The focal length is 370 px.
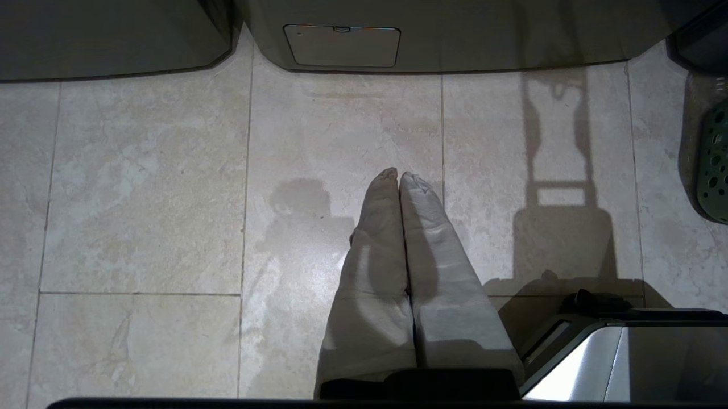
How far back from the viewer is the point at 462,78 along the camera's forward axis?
2.158 ft

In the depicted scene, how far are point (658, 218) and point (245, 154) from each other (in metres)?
0.709

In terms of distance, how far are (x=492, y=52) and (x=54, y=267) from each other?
80.2 centimetres

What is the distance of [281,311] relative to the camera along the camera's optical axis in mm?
620

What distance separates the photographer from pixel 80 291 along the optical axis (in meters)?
0.629

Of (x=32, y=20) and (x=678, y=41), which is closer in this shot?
(x=32, y=20)

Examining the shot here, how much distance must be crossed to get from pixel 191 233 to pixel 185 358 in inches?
8.07

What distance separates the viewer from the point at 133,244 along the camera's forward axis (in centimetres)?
63.1

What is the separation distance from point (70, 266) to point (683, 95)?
1.099 metres

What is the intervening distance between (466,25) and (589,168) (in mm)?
334

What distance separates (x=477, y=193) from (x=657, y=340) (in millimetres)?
326

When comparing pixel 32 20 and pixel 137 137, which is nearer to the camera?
pixel 32 20

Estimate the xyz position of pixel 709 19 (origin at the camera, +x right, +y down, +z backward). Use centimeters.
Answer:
(53.6, -28.9, -58.0)

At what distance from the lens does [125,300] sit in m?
0.626

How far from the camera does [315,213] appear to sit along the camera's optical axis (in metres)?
0.635

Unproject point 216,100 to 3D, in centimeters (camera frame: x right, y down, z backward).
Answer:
(-25.5, -18.4, -65.2)

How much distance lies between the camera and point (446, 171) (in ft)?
2.105

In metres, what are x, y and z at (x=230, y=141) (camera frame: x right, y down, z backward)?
(-0.229, -0.113, -0.646)

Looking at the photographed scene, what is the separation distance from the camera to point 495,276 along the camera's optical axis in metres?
0.623

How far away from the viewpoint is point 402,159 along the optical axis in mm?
644
